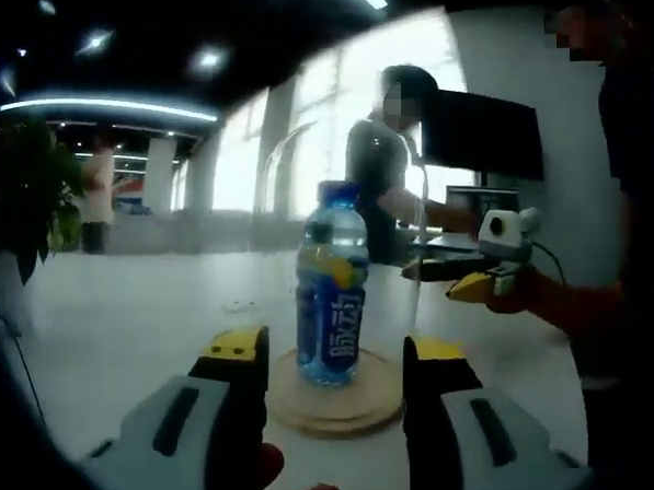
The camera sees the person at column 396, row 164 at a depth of 7.5 inches.
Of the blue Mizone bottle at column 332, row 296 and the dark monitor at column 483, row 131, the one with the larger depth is the dark monitor.
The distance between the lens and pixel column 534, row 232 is 9.1 inches.
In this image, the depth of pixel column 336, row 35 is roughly 68.3 inches.
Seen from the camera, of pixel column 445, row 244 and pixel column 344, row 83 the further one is pixel column 344, row 83.
